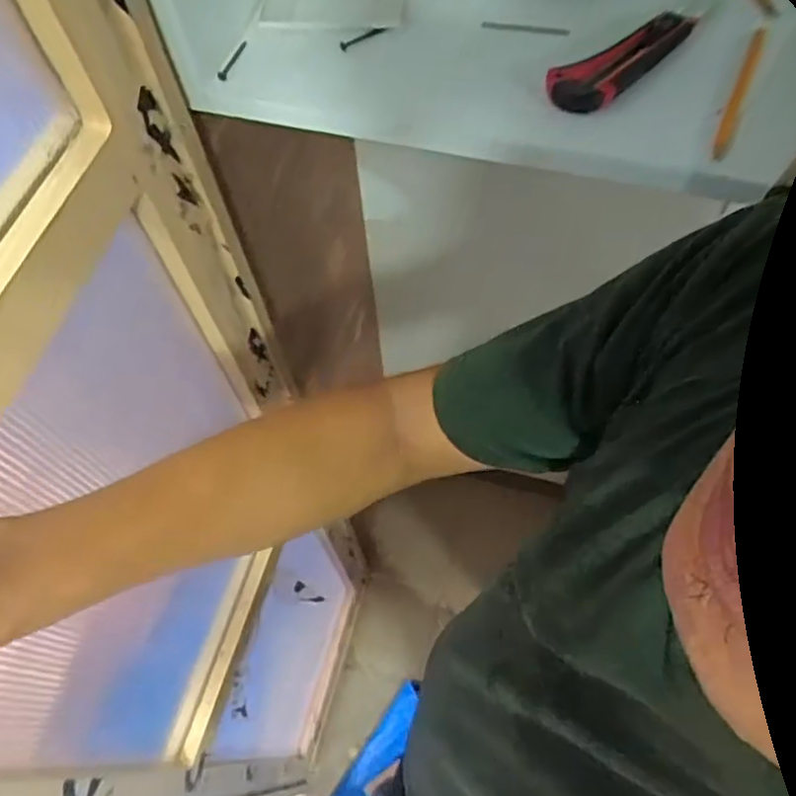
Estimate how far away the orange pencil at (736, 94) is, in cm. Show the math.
Edges: (761, 27), (716, 160)
Real size parallel to the image plane: about 9.8 cm
Apparent size = sqrt((761 - 716)^2 + (160 - 27)^2) = 140 px
Focal length: about 650 px
Distance = focal length * real size / apparent size = 650 * 9.8 / 140 = 45.5 cm
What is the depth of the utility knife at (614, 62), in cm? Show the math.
Edges: (548, 97), (698, 22)
Real size parallel to the image plane: about 12.1 cm
Apparent size = sqrt((698 - 548)^2 + (97 - 22)^2) = 168 px
Distance = focal length * real size / apparent size = 650 * 12.1 / 168 = 46.8 cm
